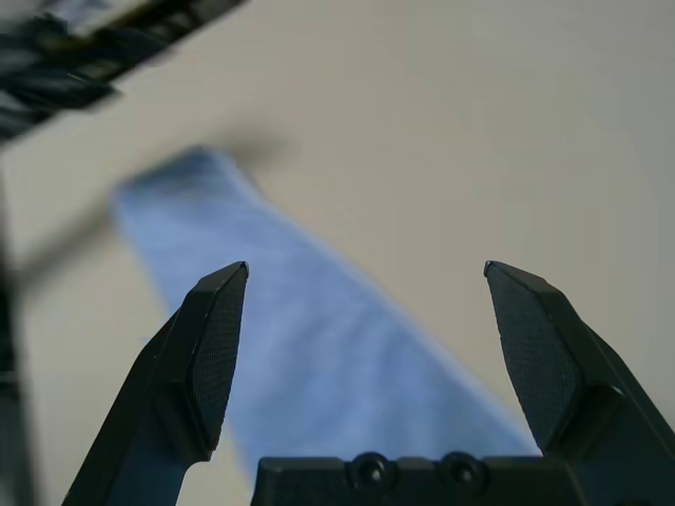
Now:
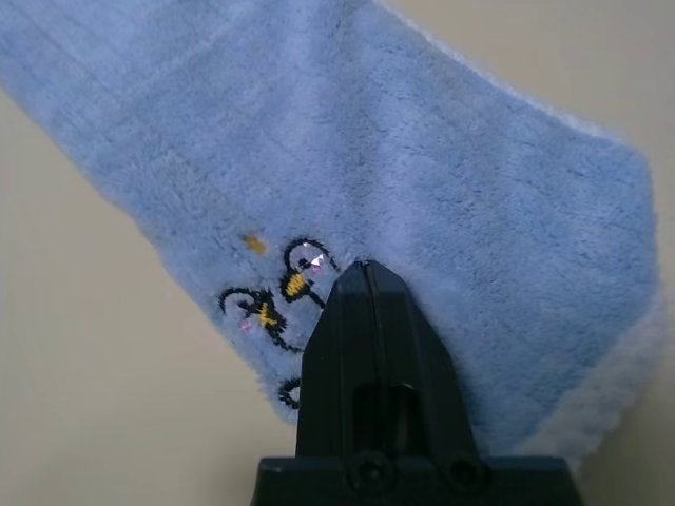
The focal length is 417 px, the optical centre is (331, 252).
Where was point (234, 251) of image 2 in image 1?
out of view
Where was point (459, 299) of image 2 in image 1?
out of view
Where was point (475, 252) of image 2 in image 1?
out of view
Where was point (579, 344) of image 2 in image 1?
out of view
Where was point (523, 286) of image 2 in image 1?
out of view
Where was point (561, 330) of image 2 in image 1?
out of view
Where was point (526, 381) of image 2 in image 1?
out of view
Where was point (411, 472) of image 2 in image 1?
on the gripper
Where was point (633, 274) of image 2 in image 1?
out of view
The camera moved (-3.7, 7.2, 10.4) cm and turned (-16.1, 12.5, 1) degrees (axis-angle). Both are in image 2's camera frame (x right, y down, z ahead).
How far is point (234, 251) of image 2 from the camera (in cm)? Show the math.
Match in image 1: out of view, so can't triangulate
Depth ≈ 12.6 cm
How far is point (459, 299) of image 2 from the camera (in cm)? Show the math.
Match in image 1: out of view, so can't triangulate
Depth ≈ 11.5 cm
